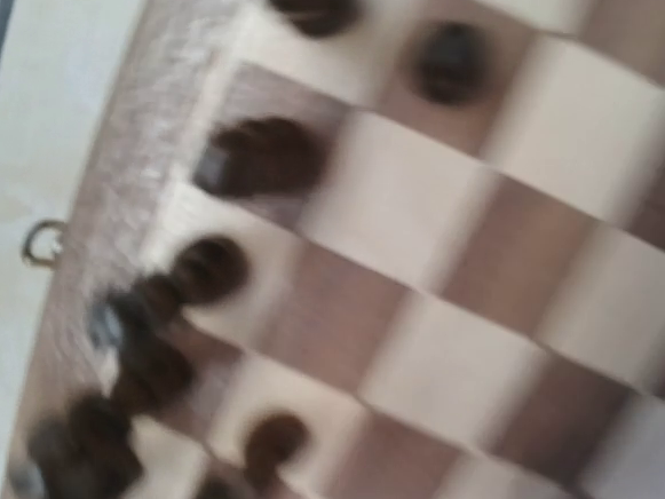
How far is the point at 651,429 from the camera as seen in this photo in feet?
0.416

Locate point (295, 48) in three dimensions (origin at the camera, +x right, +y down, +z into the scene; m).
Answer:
(-0.008, -0.042, 0.119)

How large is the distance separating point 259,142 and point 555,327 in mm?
78

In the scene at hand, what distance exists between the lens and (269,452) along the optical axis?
13.0 centimetres

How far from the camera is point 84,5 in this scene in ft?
0.484

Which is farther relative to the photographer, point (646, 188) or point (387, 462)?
point (387, 462)

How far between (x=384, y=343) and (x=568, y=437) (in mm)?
50

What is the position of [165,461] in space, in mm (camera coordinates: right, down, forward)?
(-44, 56, 146)

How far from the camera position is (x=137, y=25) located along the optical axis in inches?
4.84

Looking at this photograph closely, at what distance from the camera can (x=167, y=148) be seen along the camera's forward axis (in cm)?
12.8

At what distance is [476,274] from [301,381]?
48 mm

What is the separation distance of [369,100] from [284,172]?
27 millimetres

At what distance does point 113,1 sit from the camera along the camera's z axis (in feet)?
0.480

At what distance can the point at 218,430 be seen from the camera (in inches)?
5.59

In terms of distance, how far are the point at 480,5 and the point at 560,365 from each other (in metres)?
0.080

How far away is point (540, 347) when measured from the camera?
0.414ft

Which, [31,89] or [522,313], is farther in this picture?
[31,89]

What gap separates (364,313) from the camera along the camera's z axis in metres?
0.130

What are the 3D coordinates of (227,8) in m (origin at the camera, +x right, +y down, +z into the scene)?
(-0.023, -0.052, 0.119)

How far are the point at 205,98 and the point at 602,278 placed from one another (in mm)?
96
